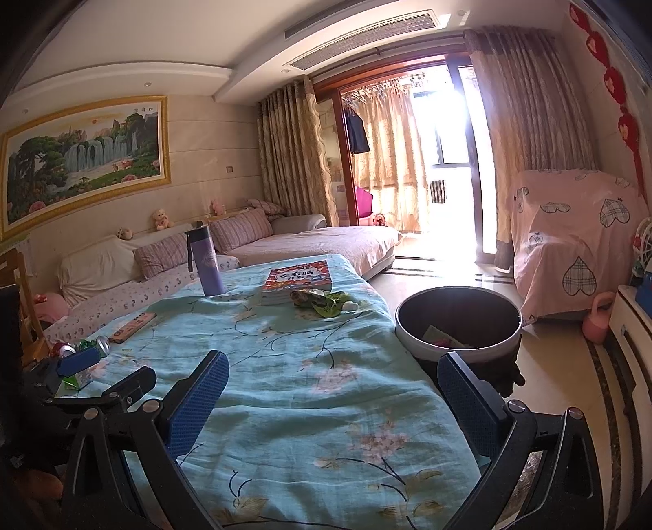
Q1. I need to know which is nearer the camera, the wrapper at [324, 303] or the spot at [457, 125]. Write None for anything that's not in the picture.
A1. the wrapper at [324, 303]

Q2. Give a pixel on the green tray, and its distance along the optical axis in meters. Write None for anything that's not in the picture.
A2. None

